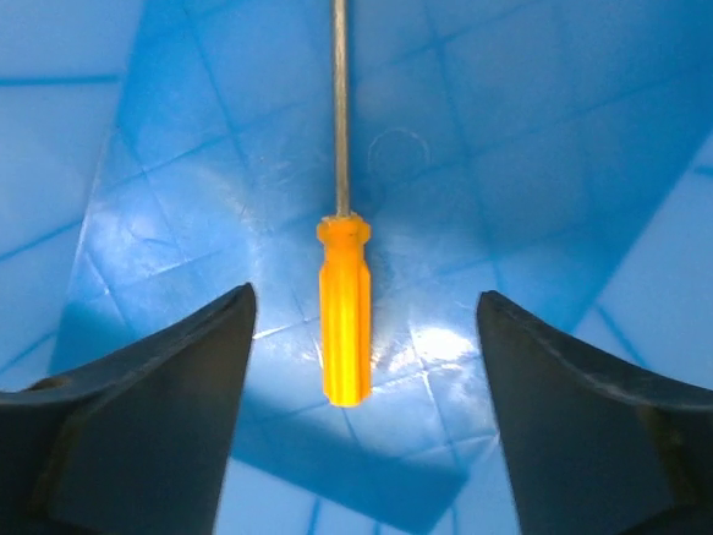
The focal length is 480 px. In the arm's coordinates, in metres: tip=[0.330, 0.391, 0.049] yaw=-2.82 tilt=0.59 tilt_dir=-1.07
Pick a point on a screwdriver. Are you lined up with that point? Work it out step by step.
Screwdriver: at (345, 234)
Spot straight below the gripper: (370, 285)
Offset right in the picture ≈ -0.009 m
Offset up in the picture ≈ 0.018 m
Picture right, in the arm's axes = (cos(yaw), sin(yaw)) = (cos(-2.82), sin(-2.82)) = (-0.949, -0.316)
Picture up, in the arm's axes = (-sin(yaw), cos(yaw)) = (0.316, -0.949)
Move = offset right × picture right + offset up × picture up = -0.009 × (-0.949, -0.316) + 0.018 × (0.316, -0.949) = (0.014, -0.014) m
Target = tip + move = (0.330, 0.391) + (0.014, -0.014) = (0.344, 0.377) m
Distance to move = √(0.014² + (-0.014)²) = 0.01980 m
Lined up (within 0.02 m)? 0.01980 < 0.02, so yes
